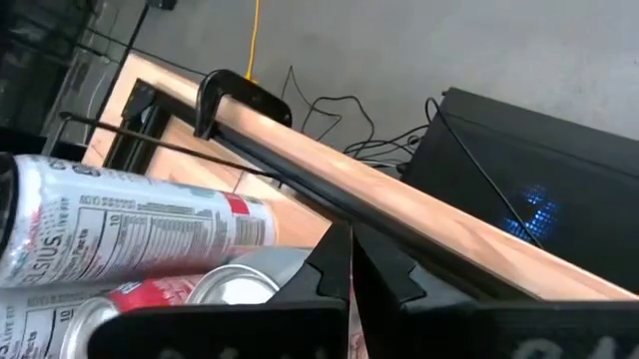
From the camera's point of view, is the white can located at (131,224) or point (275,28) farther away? Point (275,28) is the more distant one.
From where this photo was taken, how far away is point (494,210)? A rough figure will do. Its depth is about 484 millimeters.
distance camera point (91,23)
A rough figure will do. Depth: 2782 millimeters.
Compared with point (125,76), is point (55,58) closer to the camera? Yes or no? no
